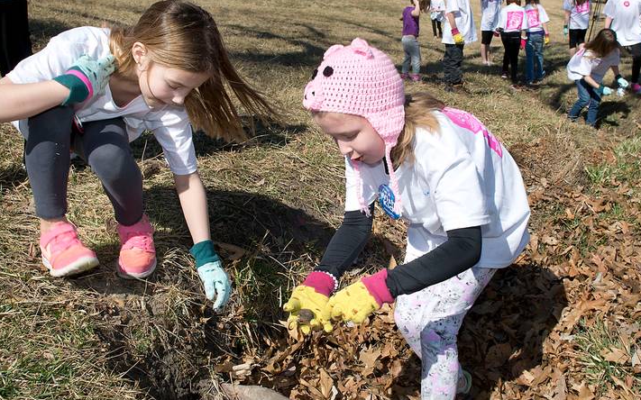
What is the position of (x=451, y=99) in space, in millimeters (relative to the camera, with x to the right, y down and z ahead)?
(1661, -1274, 8092)

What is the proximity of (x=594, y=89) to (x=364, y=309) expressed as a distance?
6.51m

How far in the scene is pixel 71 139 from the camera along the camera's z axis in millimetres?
2891

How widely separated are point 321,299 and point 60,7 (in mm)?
10252

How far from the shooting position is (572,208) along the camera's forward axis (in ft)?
15.0

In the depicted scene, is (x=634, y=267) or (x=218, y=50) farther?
(x=634, y=267)

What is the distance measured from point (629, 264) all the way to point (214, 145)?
295 cm

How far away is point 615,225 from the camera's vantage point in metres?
4.21

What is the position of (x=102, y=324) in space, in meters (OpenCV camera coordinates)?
(-0.92, 0.53, 2.85)

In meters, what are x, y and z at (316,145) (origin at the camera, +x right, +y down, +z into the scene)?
(-0.02, -0.44, 5.22)

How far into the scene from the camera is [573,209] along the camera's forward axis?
14.9 feet

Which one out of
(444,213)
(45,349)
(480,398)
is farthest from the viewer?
(480,398)

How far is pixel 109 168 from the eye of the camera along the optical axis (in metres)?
2.81

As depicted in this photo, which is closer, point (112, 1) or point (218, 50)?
point (218, 50)

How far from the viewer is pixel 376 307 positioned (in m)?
2.24

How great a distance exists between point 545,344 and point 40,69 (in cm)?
280

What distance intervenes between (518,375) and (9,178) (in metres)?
3.02

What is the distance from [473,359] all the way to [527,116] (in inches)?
183

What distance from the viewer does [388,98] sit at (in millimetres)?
2165

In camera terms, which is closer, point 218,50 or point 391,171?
point 391,171

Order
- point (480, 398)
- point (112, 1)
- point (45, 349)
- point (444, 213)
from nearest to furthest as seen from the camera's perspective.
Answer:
1. point (444, 213)
2. point (45, 349)
3. point (480, 398)
4. point (112, 1)

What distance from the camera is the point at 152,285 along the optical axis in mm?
3117

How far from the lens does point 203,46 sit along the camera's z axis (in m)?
2.67
